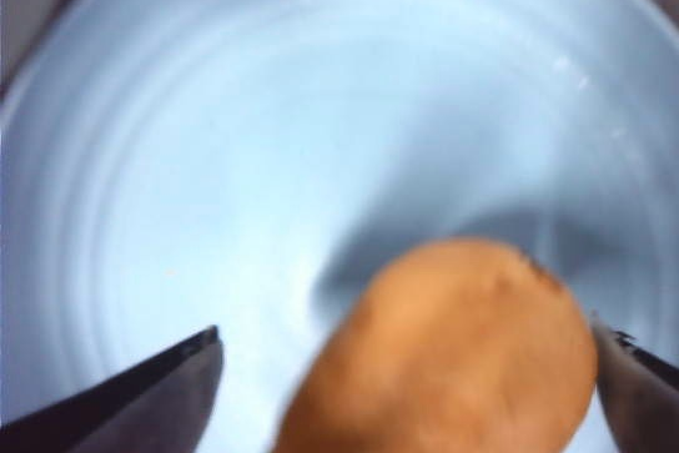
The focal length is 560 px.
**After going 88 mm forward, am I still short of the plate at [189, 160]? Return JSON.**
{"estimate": false}

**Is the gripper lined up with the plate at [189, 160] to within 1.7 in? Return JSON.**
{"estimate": false}

